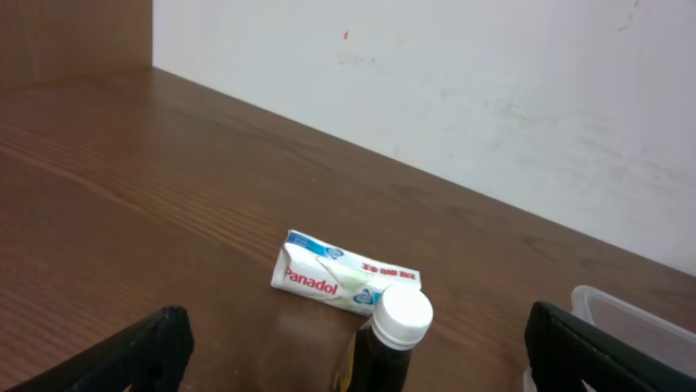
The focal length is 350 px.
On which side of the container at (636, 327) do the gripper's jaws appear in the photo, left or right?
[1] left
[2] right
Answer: 1
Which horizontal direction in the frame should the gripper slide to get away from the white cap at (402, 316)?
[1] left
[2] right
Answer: 1
